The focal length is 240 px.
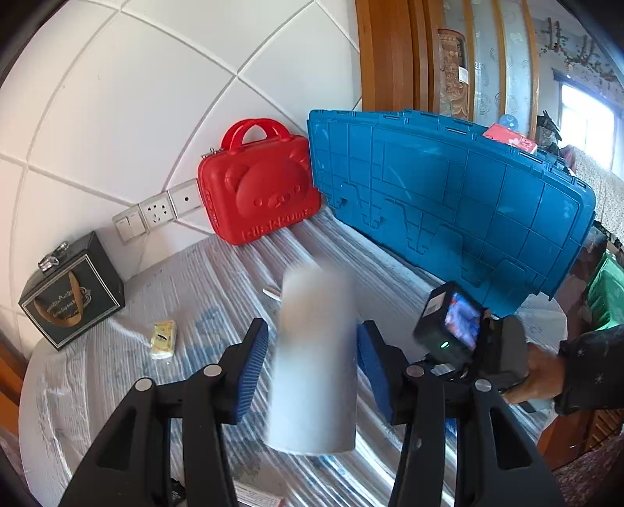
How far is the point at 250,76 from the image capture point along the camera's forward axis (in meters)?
0.48

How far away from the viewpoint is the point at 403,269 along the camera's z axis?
46.8 centimetres

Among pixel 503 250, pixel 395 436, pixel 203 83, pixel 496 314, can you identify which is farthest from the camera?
pixel 203 83

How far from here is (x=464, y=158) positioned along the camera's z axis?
254 mm

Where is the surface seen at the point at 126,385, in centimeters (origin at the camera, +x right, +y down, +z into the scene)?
(-32.6, 21.6, 28.7)

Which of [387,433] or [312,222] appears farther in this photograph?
[312,222]

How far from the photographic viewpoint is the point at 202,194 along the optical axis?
0.51m

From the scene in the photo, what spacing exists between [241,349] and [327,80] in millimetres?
831

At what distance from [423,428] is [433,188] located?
346 millimetres

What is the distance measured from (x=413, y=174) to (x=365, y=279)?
222mm

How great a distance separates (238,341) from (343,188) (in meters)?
0.36

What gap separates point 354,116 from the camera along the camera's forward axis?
380 millimetres

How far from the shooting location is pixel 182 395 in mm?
65

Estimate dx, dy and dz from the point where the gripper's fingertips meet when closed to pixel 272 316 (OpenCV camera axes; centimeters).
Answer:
(-6.6, 5.7, 27.4)

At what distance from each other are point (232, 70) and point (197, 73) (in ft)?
0.31

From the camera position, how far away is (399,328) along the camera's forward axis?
36.6cm

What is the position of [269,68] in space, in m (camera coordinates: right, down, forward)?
(-0.115, -0.542, 0.494)

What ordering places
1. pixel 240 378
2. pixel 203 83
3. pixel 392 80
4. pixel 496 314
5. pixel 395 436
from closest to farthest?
pixel 240 378, pixel 395 436, pixel 496 314, pixel 203 83, pixel 392 80

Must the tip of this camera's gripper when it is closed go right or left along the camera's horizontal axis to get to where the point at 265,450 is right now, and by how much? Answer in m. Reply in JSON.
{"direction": "left", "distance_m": 0.058}

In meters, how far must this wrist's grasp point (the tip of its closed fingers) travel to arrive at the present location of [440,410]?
0.09

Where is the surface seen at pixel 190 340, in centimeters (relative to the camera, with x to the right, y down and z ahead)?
(-21.3, 13.6, 37.1)

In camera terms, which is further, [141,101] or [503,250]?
[141,101]

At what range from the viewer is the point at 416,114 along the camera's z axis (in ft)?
1.96

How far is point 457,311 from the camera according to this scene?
21.3 centimetres

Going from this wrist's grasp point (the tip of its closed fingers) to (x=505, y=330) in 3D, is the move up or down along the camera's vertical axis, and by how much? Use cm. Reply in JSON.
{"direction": "down", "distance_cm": 4.0}

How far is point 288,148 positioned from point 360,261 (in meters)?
0.31
